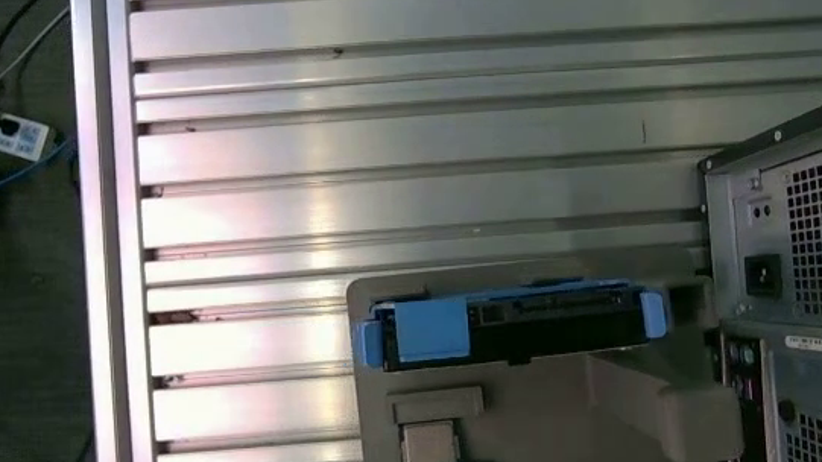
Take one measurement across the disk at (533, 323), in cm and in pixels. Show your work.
Physical span ≈ 11.2 cm
Edge pixels: (357, 342), (667, 309)
Span in pixels = √((667 - 357)² + (342 - 309)²) = 312 px
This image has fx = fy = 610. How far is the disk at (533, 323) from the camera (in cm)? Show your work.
Distance = focal length × physical span / span in pixels = 610 × 11.2 / 312 = 21.9 cm
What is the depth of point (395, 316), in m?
0.22
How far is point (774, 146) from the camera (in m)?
0.30
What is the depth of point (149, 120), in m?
0.38
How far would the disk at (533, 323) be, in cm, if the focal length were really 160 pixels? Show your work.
Distance = focal length × physical span / span in pixels = 160 × 11.2 / 312 = 5.7 cm
